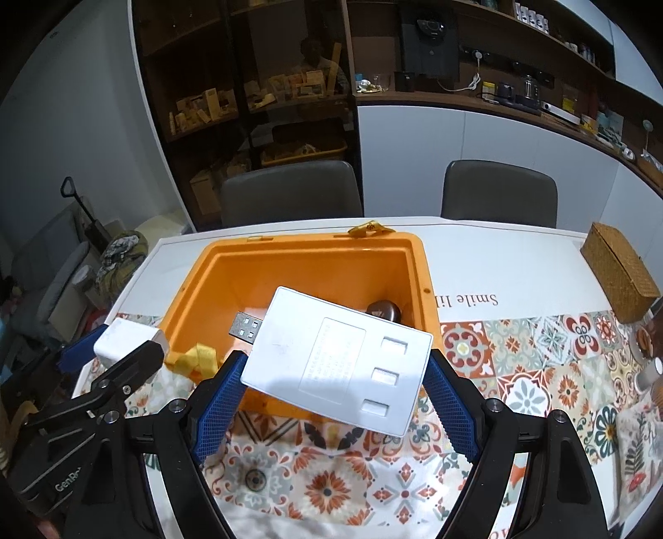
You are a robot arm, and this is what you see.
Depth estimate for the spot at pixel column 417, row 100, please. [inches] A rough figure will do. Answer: 26
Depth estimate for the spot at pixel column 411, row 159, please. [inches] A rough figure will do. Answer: 33
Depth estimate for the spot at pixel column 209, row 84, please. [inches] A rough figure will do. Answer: 31
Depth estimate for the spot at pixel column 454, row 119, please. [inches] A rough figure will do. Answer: 28
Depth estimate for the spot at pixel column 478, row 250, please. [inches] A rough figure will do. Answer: 19
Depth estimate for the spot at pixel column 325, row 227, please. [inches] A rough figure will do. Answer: 23
